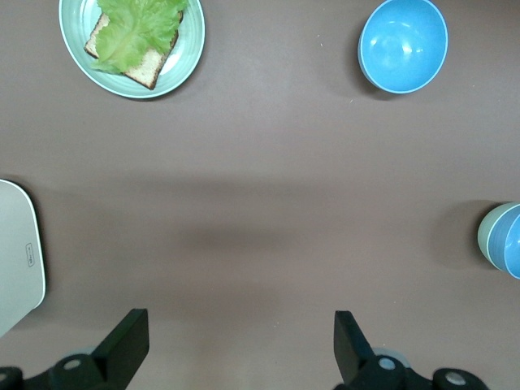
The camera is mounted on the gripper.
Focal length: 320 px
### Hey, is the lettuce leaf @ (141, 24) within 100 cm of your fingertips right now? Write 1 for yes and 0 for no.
1

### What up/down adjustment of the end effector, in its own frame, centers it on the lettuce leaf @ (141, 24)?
up by 28.0 cm

